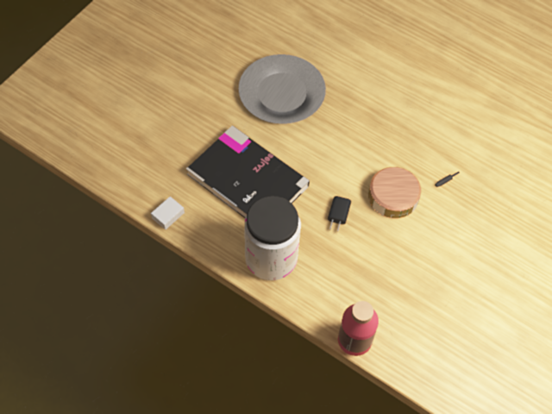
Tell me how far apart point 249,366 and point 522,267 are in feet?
2.994

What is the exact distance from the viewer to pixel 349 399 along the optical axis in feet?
6.829

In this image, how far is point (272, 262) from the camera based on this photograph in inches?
51.47

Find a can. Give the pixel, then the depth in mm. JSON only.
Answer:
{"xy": [394, 192], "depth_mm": 1414}

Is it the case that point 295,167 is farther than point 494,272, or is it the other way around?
point 295,167

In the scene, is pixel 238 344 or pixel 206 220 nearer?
pixel 206 220

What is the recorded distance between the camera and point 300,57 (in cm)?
159.9

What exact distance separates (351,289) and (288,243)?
156mm

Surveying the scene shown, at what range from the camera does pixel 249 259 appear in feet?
4.384

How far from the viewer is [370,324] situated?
4.053 ft

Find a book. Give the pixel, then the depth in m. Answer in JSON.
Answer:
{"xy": [245, 172], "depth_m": 1.447}

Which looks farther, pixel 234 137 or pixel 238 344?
pixel 238 344

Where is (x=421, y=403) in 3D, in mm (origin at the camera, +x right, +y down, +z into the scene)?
(215, 291, 1274)

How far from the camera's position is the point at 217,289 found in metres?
2.221

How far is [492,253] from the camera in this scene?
140.2 centimetres

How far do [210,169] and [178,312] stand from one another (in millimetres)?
820

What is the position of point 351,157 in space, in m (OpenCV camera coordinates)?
(0.131, -0.086, 1.490)

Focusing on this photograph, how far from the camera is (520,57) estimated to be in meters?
1.610

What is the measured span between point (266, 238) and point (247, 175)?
0.216m
